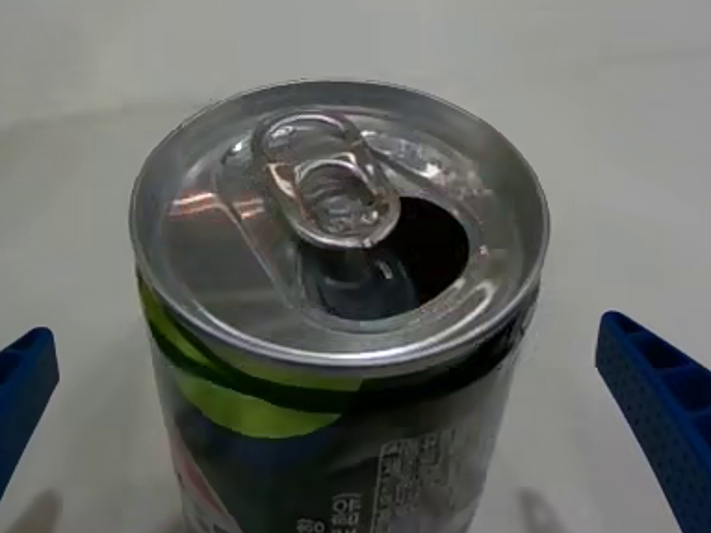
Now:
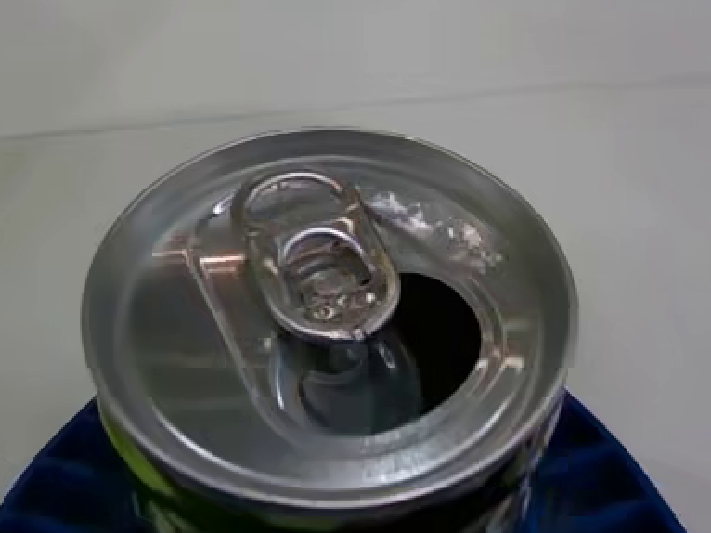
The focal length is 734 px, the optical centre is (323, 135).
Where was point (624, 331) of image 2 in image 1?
[587, 289]
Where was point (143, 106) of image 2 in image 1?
[130, 99]
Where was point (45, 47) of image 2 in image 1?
[35, 48]
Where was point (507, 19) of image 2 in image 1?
[479, 9]
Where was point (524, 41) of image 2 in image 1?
[495, 29]
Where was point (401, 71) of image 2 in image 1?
[377, 60]
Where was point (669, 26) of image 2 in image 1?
[634, 12]
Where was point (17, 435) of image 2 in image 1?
hidden
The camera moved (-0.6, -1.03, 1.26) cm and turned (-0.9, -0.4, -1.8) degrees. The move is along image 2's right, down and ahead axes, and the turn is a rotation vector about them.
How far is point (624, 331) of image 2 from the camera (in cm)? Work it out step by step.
Match in image 1: (587, 289)
Lens distortion: small
Corrected for the turn = (587, 289) rotated by (0.9, 0.4, 1.8) degrees = (587, 286)
Parallax in y = 286 − 331 = -45 px
Pixels from centre = 286 − 135 = 151 px
Depth = (focal length × move down − pixels from centre × move ahead) ÷ parallax = (734 × (-1.03) − 151 × 1.26) ÷ (-45) = (-756.02 − 190.26) ÷ (-45) = -946.28 ÷ (-45) = 21.0 cm
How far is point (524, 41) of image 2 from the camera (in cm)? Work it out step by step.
Match in image 1: (495, 29)
Lens distortion: small
Corrected for the turn = (495, 29) rotated by (0.9, 0.4, 1.8) degrees = (504, 23)
Parallax in x = 504 − 524 = -20 px
Pixels from centre = 504 − 323 = 181 px
Depth = (focal length × move right − pixels from centre × move ahead) ÷ parallax = (734 × (-0.6) − 181 × 1.26) ÷ (-20) = (-440.4 − 228.06) ÷ (-20) = -668.46 ÷ (-20) = 33.4 cm
